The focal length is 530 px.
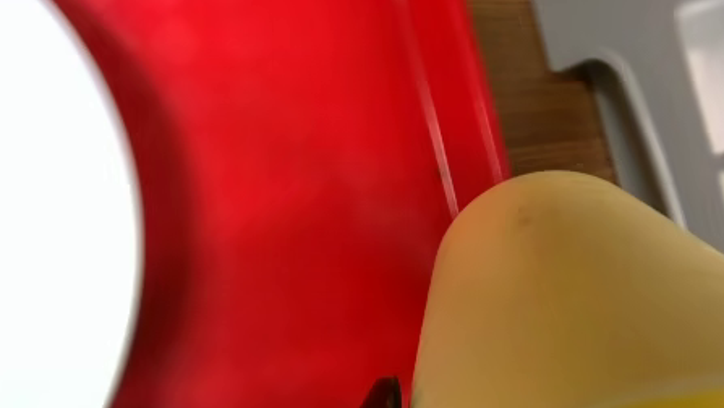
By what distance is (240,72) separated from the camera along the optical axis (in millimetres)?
157

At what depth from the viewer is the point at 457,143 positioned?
16.9 cm

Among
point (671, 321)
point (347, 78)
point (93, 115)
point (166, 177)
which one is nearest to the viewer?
point (671, 321)

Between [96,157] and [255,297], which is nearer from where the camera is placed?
[96,157]

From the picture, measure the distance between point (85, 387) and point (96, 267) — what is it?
1.01 inches

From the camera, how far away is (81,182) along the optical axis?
12.7 cm

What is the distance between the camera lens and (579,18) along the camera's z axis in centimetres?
18.0

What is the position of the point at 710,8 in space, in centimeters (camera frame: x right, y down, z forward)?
(10.1, -5.7, 14.3)

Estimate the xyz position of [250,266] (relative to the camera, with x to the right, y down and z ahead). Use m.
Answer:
(-0.030, 0.017, 0.148)

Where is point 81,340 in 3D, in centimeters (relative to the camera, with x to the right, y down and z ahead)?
(-6.1, 3.0, 12.0)

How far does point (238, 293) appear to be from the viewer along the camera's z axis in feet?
0.48

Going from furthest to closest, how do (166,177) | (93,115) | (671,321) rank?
(166,177), (93,115), (671,321)

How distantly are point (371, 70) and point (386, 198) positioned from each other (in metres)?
0.04

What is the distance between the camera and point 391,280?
0.16 meters

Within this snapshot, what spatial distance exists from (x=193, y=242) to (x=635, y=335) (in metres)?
0.12

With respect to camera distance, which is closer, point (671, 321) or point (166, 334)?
point (671, 321)

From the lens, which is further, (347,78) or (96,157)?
(347,78)

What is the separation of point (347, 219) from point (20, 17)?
0.09 m

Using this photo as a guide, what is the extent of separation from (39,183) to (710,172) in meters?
0.18

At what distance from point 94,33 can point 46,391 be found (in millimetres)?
90

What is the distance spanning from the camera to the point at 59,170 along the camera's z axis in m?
0.13

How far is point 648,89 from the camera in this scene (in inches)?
6.28

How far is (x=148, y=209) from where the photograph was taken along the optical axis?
143mm
